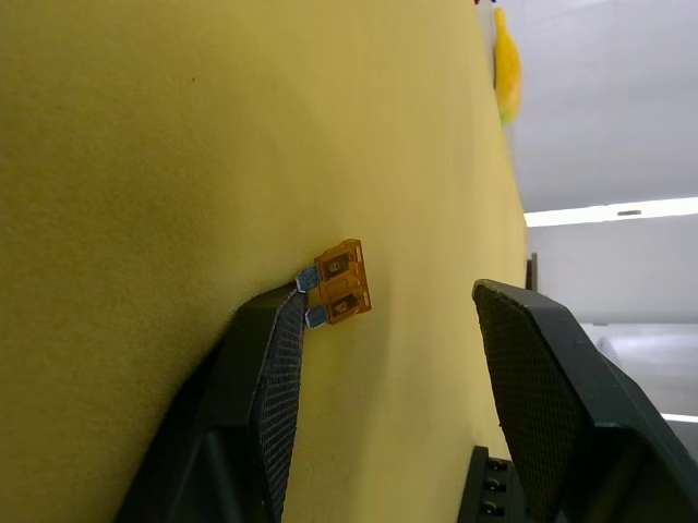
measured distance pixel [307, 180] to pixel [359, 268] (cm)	2.5
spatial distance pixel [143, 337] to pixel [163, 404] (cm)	1.1
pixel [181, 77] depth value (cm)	7.1
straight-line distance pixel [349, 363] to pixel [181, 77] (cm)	7.4
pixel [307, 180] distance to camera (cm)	10.4
